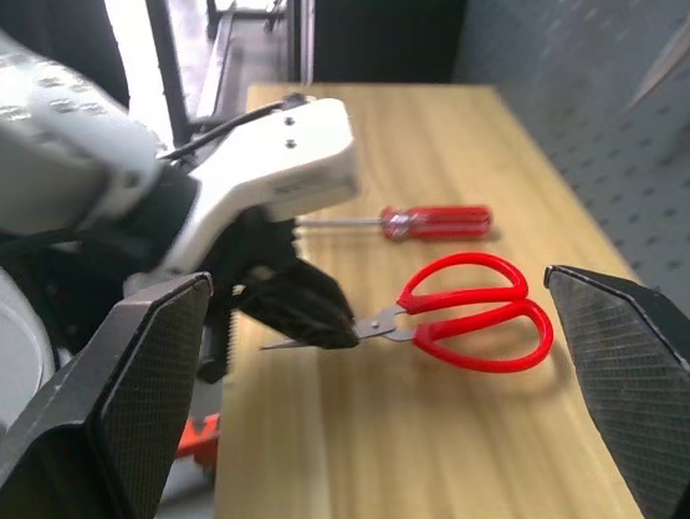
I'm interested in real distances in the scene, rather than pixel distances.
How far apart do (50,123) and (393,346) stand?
0.652 ft

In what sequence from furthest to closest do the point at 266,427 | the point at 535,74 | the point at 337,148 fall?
the point at 535,74 → the point at 266,427 → the point at 337,148

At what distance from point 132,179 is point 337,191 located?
80 millimetres

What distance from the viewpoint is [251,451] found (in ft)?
0.779

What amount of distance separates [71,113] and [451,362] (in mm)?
212

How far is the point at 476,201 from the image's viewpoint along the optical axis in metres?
0.389

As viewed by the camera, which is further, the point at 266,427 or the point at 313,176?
the point at 266,427

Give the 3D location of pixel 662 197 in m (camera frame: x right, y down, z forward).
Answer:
(0.202, -0.040, 0.311)

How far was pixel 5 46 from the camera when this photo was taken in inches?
6.82

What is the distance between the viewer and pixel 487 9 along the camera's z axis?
592mm

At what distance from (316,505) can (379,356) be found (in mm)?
85

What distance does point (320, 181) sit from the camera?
0.635 feet

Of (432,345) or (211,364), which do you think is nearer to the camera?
(211,364)

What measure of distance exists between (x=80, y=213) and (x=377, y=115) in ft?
1.173

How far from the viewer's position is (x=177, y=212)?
0.193 m

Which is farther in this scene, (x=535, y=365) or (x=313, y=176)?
(x=535, y=365)

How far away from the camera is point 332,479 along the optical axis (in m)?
0.230

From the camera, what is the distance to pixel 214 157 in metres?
0.208

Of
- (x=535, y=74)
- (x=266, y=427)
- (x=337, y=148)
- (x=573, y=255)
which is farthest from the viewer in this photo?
(x=535, y=74)

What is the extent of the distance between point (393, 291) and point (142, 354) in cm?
24.7

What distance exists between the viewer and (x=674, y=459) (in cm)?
6.7

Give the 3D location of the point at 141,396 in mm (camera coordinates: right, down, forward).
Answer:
(-29, 19, 70)

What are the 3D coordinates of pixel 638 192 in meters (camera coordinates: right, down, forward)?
(0.199, -0.046, 0.331)
